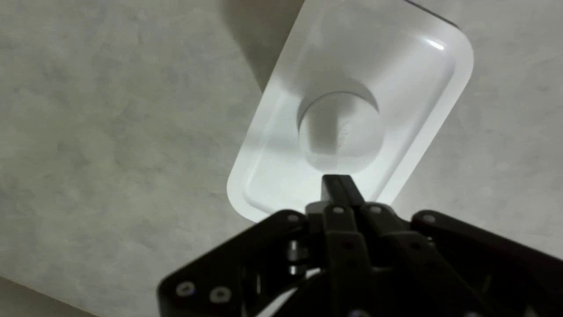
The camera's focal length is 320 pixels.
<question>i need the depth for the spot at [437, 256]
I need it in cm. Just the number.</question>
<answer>9.3</answer>
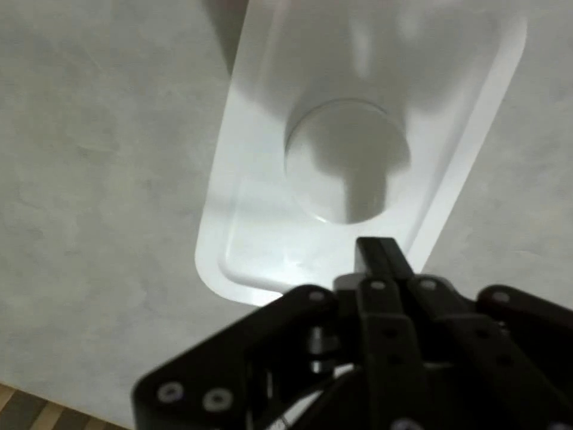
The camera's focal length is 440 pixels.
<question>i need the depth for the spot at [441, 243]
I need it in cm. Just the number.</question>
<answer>41.3</answer>
